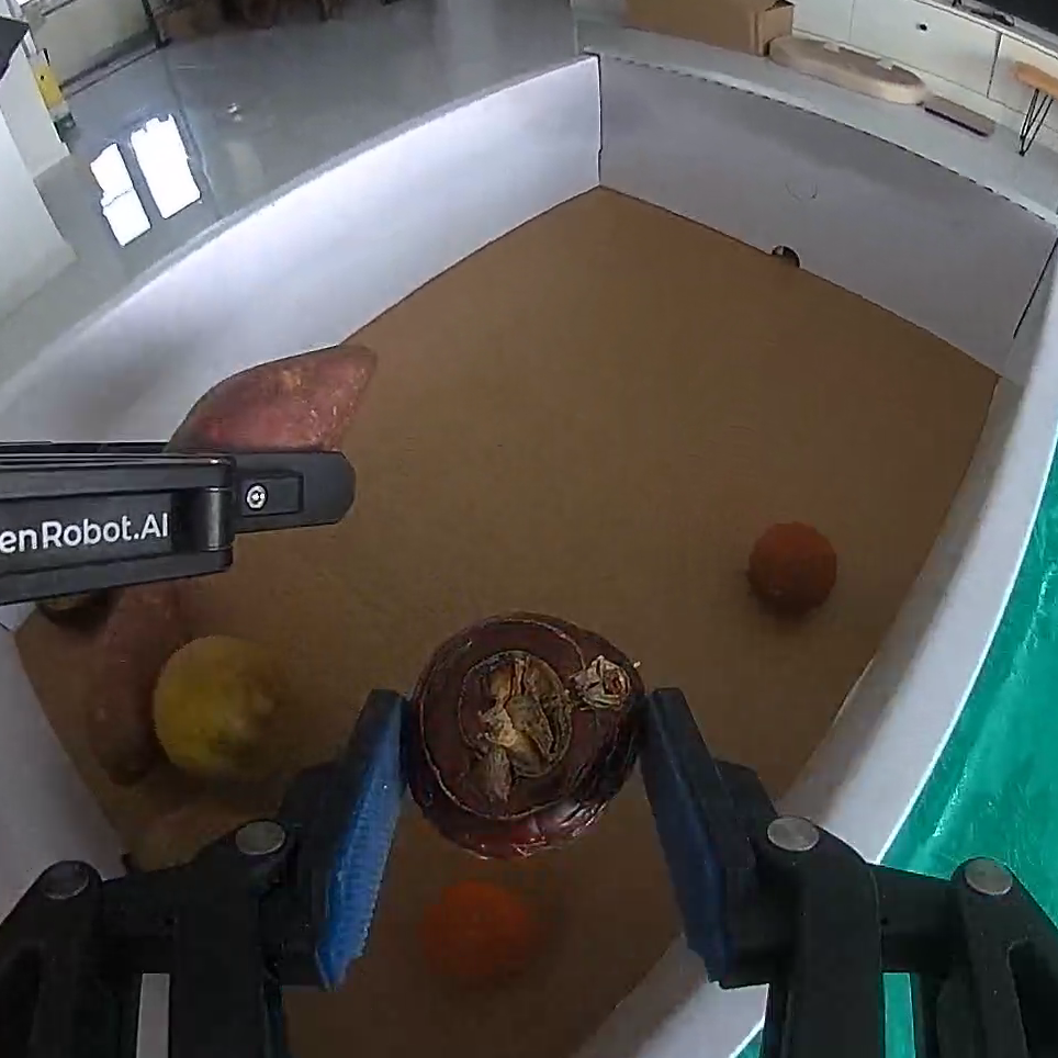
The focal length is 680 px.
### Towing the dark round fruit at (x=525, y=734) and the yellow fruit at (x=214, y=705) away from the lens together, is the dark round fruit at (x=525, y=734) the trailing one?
Yes.

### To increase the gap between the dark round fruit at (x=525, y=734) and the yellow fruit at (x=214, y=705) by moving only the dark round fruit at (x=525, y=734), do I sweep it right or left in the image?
Right.

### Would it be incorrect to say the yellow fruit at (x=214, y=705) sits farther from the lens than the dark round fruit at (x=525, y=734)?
No.

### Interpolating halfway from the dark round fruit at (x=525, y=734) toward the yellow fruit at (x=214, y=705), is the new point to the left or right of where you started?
Left.

